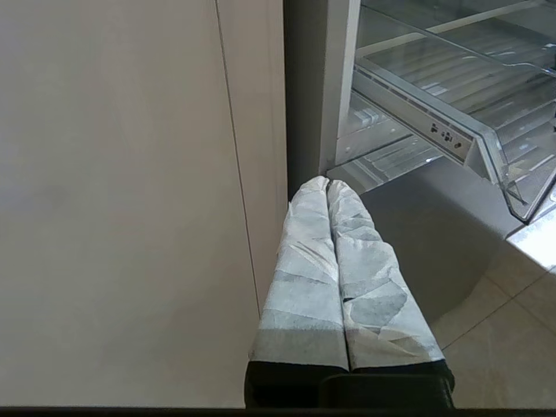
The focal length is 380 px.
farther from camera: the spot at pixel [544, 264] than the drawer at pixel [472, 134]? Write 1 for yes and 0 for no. 1
